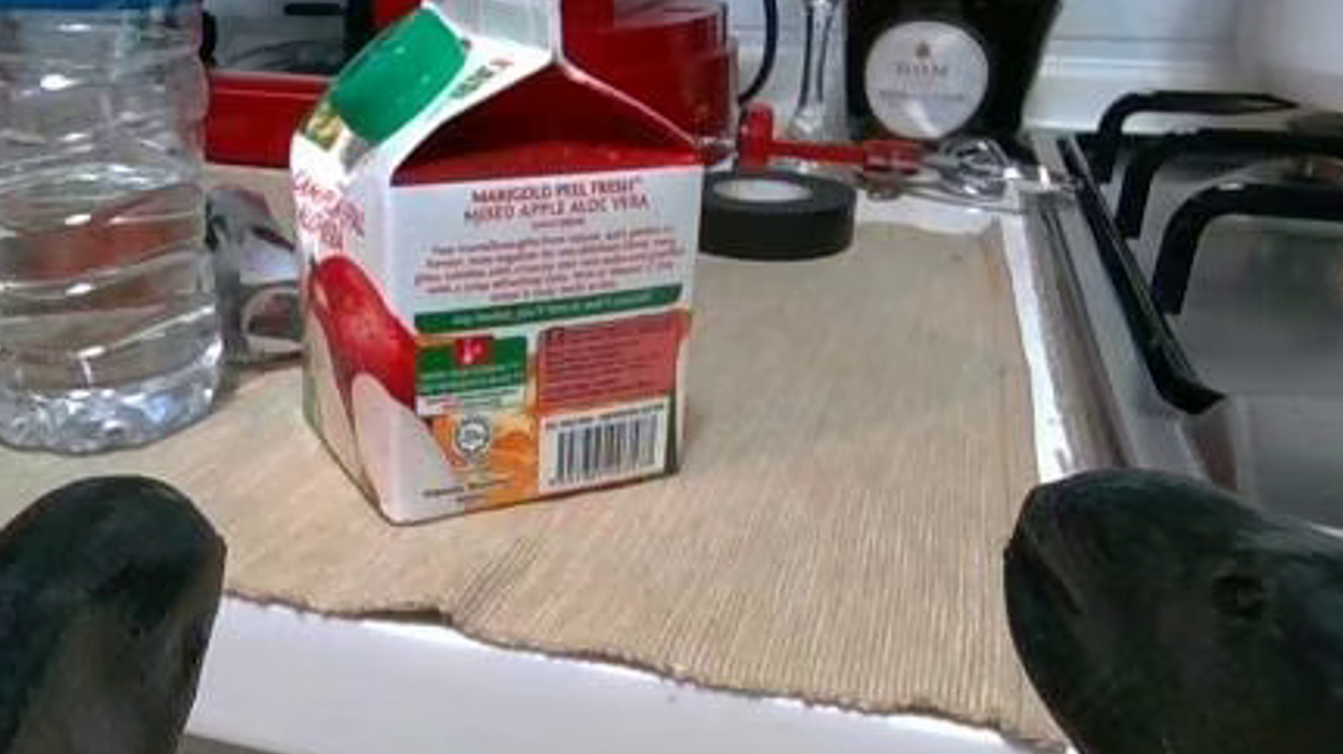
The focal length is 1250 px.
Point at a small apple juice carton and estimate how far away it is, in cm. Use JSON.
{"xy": [497, 207], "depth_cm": 23.7}
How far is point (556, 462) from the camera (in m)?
0.27
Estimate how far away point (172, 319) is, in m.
0.29
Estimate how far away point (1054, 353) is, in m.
0.36
